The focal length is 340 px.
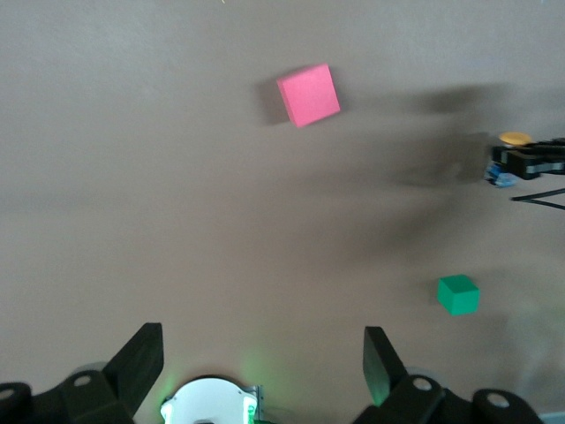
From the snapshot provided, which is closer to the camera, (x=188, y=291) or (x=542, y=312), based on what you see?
(x=188, y=291)

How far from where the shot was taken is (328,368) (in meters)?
0.700

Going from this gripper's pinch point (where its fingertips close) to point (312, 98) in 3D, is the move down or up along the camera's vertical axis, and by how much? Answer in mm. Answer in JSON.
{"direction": "up", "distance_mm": 209}

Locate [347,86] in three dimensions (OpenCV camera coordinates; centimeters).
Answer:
(8.8, -18.3, 48.2)

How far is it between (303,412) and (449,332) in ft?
1.172

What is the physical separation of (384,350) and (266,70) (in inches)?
16.50

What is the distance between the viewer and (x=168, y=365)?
643 mm

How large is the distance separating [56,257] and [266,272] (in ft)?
1.088

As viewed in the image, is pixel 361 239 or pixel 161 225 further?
pixel 361 239

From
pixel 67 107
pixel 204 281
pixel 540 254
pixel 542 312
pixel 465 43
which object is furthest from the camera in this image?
pixel 542 312

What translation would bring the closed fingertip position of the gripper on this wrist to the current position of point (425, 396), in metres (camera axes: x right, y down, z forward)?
(0.051, -0.010, -0.066)

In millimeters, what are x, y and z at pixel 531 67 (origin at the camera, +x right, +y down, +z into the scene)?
(364, -220, 503)

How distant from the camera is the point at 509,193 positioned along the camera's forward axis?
587mm

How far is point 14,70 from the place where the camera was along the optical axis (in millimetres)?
424

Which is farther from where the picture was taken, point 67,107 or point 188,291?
point 188,291

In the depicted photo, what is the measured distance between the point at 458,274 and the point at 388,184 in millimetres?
247

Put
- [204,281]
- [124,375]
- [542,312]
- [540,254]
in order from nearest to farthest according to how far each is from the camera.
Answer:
[124,375] → [204,281] → [540,254] → [542,312]

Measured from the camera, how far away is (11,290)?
0.542 metres

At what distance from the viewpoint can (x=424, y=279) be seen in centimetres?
63.9

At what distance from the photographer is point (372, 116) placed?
0.503 m

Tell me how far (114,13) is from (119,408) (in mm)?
472

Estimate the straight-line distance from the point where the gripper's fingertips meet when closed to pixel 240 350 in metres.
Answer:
0.529

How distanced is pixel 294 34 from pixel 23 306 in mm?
598

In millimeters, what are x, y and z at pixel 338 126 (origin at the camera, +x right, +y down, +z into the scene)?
(78, -131, 504)

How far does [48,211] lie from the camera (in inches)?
19.65

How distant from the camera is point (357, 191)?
54.9cm

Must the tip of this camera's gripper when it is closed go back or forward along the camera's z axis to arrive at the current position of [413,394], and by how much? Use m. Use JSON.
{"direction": "back", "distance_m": 0.065}
